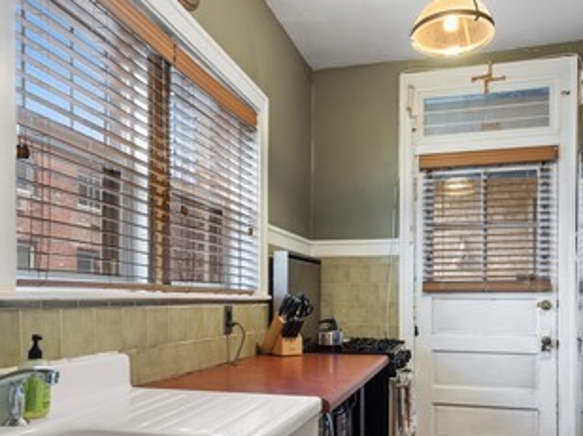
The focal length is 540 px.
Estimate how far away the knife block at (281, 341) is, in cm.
279.7
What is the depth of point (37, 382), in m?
1.107
